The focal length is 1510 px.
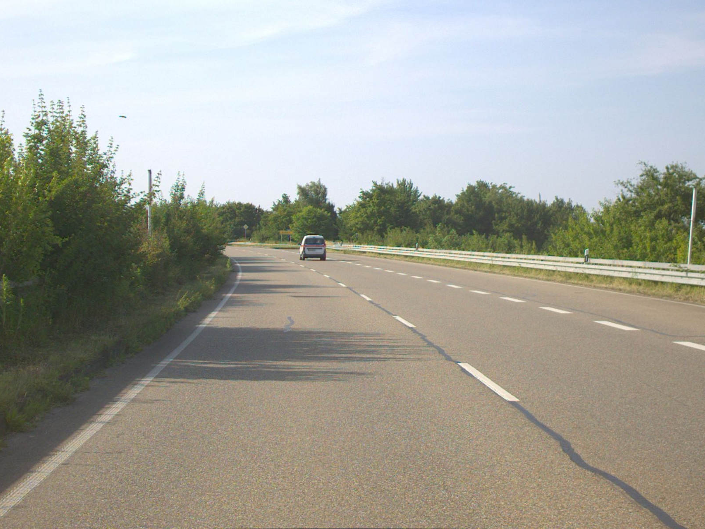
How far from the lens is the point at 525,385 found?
15750 mm

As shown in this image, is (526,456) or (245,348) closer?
(526,456)

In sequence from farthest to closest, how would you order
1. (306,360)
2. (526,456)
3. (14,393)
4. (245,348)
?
(245,348)
(306,360)
(14,393)
(526,456)

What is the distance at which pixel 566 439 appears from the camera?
11623 mm

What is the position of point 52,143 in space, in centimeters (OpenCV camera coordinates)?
(-419, -167, 2101)

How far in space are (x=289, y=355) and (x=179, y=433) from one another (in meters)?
7.85

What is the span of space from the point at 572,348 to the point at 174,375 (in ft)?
21.6

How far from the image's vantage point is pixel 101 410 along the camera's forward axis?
13456mm

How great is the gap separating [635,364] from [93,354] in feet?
21.1

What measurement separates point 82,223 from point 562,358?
6.87 m

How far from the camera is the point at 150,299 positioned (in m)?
30.1

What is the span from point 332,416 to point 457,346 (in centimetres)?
843

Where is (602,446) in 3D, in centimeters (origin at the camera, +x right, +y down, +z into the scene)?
(185, 133, 1117)

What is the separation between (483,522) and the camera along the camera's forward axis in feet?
26.9

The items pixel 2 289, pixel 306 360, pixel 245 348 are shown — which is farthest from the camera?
pixel 245 348

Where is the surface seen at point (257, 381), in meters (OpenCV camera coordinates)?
(-1.02, 1.24, 16.20)

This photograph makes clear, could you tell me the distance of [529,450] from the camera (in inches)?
430

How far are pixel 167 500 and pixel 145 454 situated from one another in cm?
191

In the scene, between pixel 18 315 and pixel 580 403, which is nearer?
pixel 580 403

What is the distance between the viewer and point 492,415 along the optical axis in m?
13.1

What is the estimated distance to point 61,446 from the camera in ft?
36.5

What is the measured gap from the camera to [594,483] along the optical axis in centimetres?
945

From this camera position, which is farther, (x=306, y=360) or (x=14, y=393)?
(x=306, y=360)
